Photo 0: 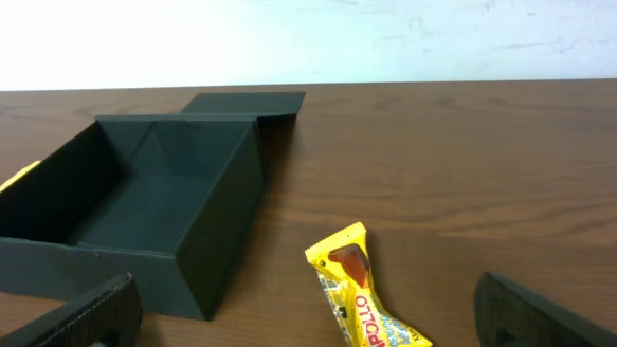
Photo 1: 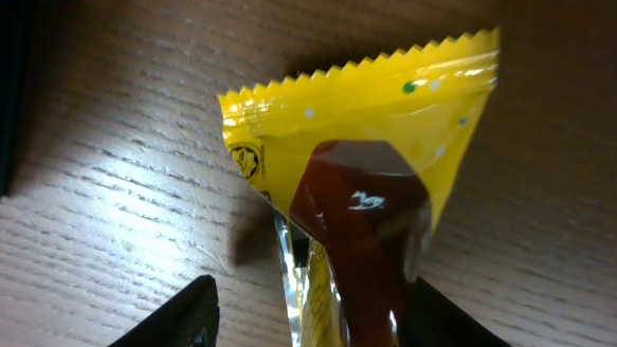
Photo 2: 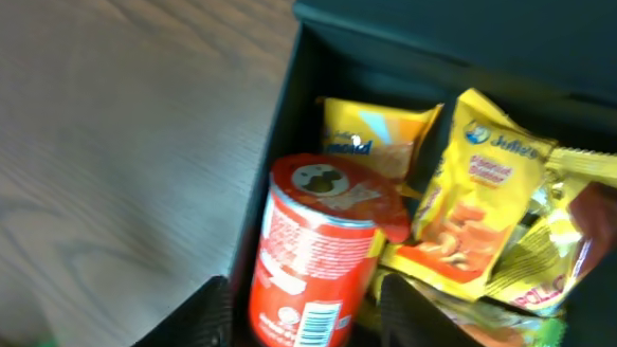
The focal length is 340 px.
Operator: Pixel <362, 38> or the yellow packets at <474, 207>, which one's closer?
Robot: pixel <362, 38>
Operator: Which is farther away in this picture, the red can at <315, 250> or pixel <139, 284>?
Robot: pixel <139, 284>
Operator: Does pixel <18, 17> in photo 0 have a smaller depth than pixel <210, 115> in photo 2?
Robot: No.
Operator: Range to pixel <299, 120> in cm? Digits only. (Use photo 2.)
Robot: 20.1
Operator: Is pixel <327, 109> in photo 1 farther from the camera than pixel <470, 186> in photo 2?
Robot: No.
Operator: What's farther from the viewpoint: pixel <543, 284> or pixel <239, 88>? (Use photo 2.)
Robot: pixel <239, 88>
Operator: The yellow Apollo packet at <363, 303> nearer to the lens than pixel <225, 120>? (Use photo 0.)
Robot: Yes.
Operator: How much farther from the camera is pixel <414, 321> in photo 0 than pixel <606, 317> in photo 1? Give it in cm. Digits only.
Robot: 13.5
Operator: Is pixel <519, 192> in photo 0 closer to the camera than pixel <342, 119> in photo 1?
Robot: No.
